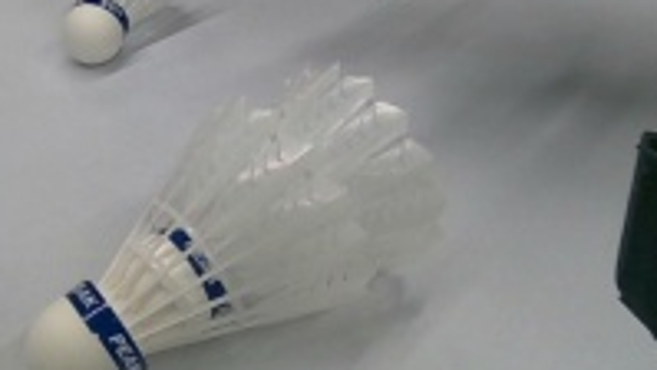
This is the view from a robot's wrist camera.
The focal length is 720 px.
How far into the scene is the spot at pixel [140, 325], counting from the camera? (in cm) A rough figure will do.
Roughly 17 centimeters from the viewpoint.
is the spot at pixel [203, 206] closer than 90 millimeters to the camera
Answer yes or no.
no
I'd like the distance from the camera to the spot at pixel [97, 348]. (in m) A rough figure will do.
Depth: 0.16 meters.
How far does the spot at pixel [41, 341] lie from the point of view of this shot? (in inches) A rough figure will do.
The camera is 6 inches from the spot at pixel [41, 341].
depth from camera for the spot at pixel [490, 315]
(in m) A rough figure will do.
0.22 meters.
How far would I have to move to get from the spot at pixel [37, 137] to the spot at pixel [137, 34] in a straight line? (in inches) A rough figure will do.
Best guess: 4 inches.
